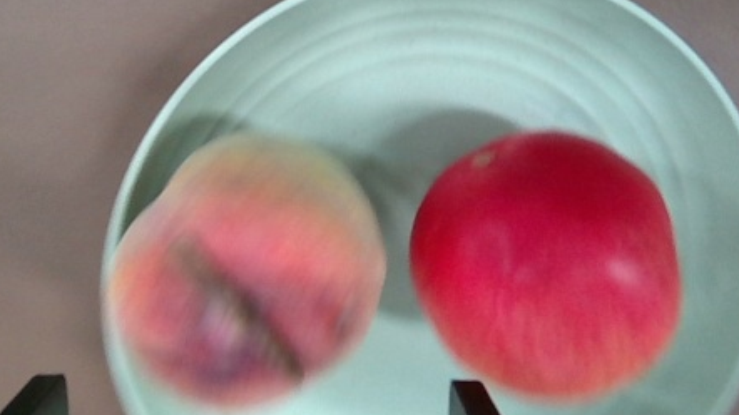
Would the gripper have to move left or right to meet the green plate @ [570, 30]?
Right
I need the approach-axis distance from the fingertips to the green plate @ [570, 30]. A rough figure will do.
7 centimeters
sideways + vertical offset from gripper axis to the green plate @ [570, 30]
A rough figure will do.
10 centimeters right / 10 centimeters up
